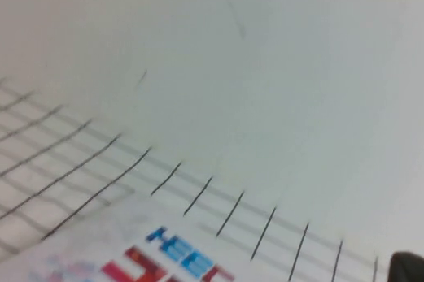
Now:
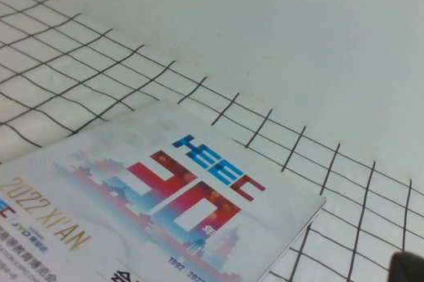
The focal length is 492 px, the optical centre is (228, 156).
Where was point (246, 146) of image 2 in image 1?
[217, 235]
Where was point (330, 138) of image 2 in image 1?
[300, 218]
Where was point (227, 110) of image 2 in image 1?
[200, 197]
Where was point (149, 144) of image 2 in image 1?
[122, 240]
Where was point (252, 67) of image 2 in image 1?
[223, 154]
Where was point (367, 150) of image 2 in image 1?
[335, 231]
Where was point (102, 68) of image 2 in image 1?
[80, 163]
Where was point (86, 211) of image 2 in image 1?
out of view
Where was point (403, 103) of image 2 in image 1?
[364, 189]
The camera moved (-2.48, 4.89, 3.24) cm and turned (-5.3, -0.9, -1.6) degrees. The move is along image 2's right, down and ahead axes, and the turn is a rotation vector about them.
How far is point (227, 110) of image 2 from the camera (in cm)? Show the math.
Match in image 1: (200, 197)
Lens distortion: small
Without the rotation = (200, 197) rotated by (5.3, 0.9, 1.6) degrees = (207, 151)
Parallax in y = 151 − 110 = 41 px
Pixels from centre = 151 − 156 = -5 px
Depth = (focal length × move down − pixels from centre × move ahead) ÷ parallax = (492 × 4.89 − (-5) × 3.24) ÷ 41 = (2405.88 − (-16.2)) ÷ 41 = 2422.08 ÷ 41 = 59.1 cm
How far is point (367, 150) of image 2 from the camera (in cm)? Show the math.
Match in image 1: (335, 231)
Lens distortion: small
Without the rotation = (335, 231) rotated by (5.3, 0.9, 1.6) degrees = (341, 188)
Parallax in y = 188 − 150 = 38 px
Pixels from centre = 188 − 156 = 32 px
Depth = (focal length × move down − pixels from centre × move ahead) ÷ parallax = (492 × 4.89 − 32 × 3.24) ÷ 38 = (2405.88 − 103.68) ÷ 38 = 2302.2 ÷ 38 = 60.6 cm
